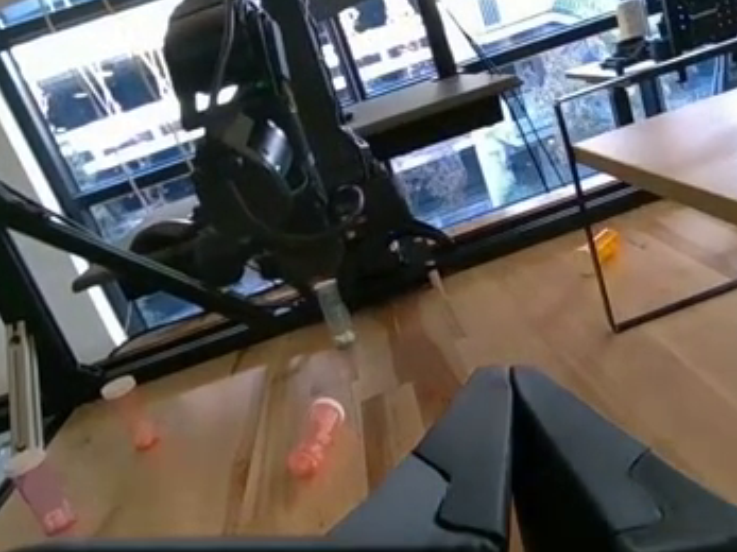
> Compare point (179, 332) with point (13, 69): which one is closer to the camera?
Point (179, 332)
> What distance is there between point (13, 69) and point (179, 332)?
Approximately 308 cm
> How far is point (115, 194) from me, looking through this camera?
Approximately 358 cm
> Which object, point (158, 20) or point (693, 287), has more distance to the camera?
Point (158, 20)
